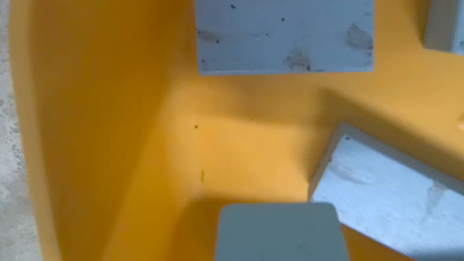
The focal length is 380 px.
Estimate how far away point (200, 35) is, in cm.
13.0
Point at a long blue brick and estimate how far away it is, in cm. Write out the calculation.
Location: (297, 26)
Edges: (197, 30), (374, 24)
Span in pixels = sqrt((374 - 197)**2 + (30 - 24)**2) = 177 px
Real span ~ 6.0 cm
Depth = focal length * real span / span in pixels = 380 * 6.0 / 177 = 12.9 cm
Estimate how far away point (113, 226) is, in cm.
11.4
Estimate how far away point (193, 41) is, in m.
0.145
